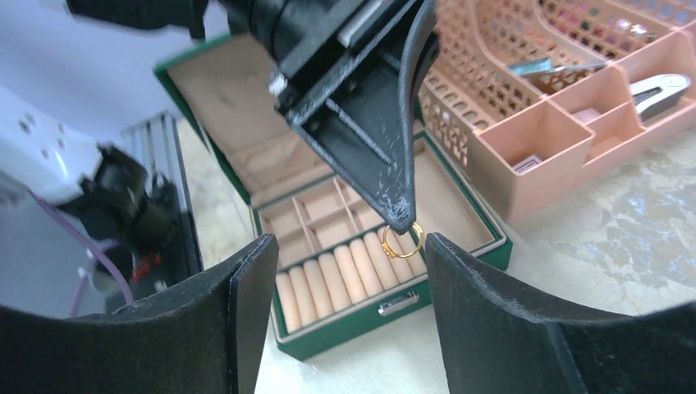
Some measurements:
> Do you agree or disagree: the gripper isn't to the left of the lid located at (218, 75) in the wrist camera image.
agree
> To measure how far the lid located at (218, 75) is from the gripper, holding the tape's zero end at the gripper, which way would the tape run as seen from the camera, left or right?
left
